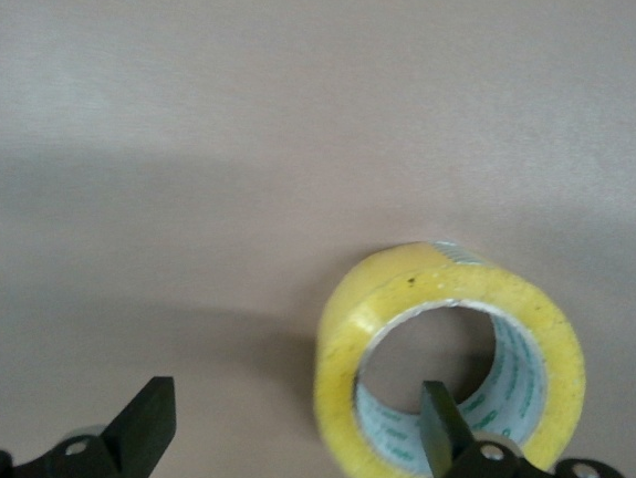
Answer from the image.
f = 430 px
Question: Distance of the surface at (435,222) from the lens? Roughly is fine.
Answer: 201 millimeters

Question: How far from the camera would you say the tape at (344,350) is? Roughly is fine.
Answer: 158 millimeters

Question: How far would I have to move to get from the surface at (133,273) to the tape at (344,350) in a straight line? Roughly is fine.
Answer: 114 millimeters

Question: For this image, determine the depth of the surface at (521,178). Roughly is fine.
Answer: 197 millimeters

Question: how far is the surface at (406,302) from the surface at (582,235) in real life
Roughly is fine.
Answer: 109 millimeters

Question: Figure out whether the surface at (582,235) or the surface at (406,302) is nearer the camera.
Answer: The surface at (406,302)

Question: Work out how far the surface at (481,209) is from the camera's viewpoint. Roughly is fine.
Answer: 199 millimeters

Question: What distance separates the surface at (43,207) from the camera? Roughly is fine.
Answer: 204 millimeters

